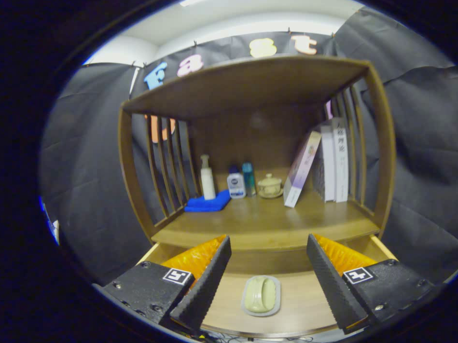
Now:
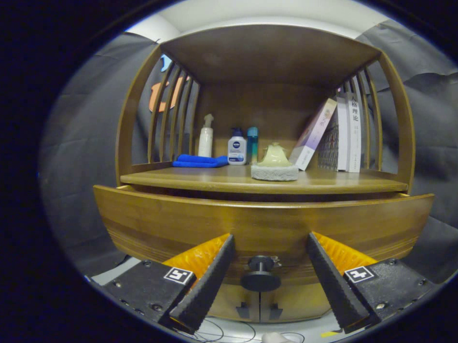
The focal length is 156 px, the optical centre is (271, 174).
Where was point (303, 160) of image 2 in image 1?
[292, 199]
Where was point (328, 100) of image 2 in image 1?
[312, 134]
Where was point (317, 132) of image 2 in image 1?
[303, 172]
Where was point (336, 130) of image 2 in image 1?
[323, 163]
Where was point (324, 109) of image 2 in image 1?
[308, 146]
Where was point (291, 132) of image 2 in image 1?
[283, 159]
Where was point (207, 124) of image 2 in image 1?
[204, 164]
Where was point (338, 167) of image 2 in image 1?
[326, 199]
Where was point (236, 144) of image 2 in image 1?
[234, 181]
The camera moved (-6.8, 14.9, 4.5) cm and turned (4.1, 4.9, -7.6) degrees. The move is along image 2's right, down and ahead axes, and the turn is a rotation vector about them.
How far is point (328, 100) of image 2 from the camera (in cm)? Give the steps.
Match in image 1: (312, 134)
Lens distortion: too large to triangulate
Estimated depth ≈ 35.3 cm
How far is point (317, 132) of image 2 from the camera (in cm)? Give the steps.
Match in image 1: (303, 172)
Lens distortion: too large to triangulate
Estimated depth ≈ 36.5 cm
